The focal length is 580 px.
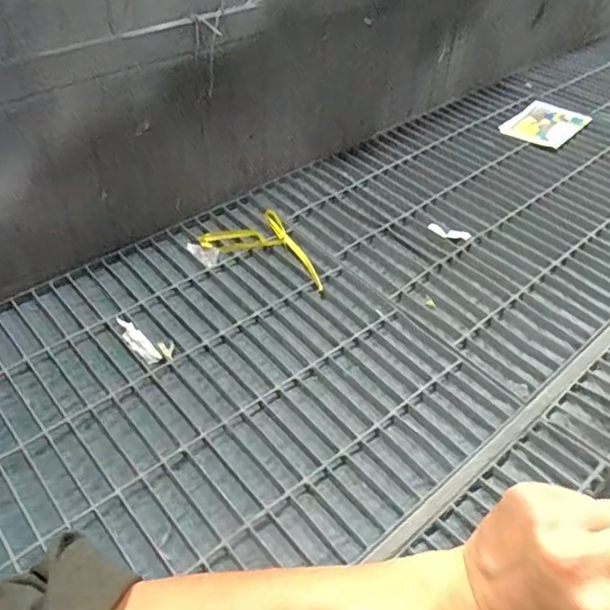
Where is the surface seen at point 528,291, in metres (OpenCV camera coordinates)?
(0.532, -0.033, 1.375)

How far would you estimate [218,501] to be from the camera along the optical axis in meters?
0.993

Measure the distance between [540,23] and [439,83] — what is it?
0.632 m

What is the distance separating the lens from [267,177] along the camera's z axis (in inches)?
62.48

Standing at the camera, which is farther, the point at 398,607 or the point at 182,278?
the point at 182,278

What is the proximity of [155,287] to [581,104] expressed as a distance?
1597 millimetres

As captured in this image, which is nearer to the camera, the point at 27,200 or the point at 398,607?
the point at 398,607

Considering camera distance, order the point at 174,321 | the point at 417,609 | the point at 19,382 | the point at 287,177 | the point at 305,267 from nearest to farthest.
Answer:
the point at 417,609
the point at 19,382
the point at 174,321
the point at 305,267
the point at 287,177

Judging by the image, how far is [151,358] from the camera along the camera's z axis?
1.194m

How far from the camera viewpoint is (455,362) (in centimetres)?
123.1

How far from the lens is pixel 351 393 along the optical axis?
117.3cm

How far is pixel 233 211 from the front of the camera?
5.009 ft

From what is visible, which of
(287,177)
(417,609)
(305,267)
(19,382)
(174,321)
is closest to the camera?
(417,609)

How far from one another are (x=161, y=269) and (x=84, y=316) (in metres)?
0.208

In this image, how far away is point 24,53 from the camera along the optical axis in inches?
40.53

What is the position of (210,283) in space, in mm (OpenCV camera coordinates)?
(-225, -50, 1373)

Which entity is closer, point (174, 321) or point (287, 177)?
point (174, 321)

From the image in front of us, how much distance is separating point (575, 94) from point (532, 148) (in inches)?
16.65

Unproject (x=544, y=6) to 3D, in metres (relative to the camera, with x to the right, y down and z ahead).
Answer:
(0.878, -1.095, 2.117)

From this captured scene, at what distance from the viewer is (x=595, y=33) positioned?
242.5 centimetres

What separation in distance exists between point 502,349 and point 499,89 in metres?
1.266

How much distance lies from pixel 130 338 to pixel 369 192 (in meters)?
0.815

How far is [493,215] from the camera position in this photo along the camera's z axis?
1559mm
